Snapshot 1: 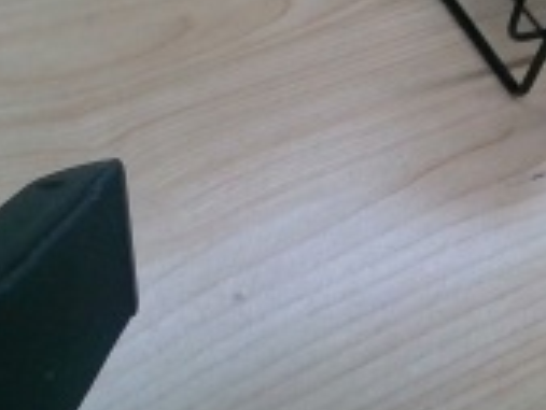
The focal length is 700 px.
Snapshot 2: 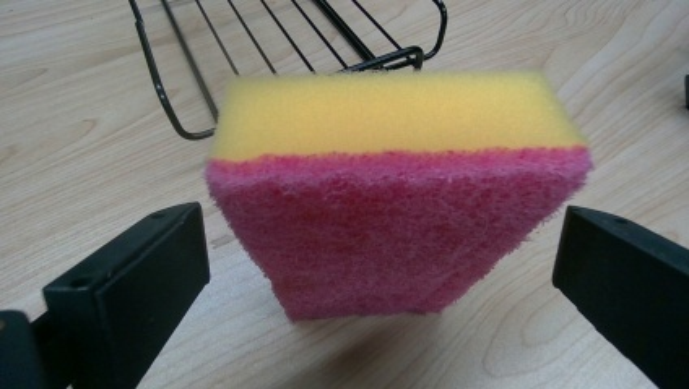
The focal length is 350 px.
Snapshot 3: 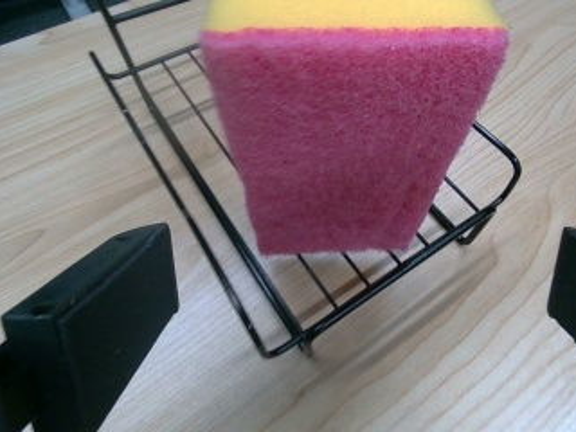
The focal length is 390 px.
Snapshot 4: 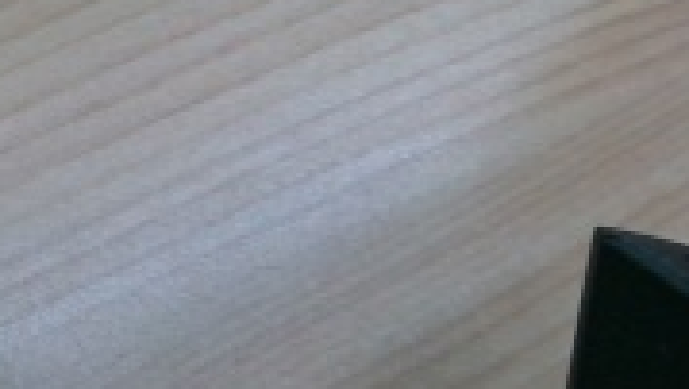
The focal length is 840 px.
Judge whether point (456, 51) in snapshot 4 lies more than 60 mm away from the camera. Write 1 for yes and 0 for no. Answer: 1
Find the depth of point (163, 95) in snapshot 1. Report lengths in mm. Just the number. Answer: 253
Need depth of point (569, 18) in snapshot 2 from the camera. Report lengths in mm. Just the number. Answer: 271
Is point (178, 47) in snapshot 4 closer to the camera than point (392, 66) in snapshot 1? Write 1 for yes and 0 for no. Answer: 1
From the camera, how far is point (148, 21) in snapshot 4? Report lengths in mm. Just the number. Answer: 138
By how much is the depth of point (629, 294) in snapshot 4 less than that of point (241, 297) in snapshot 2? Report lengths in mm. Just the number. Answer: 66
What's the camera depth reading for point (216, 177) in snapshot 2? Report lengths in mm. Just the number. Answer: 59
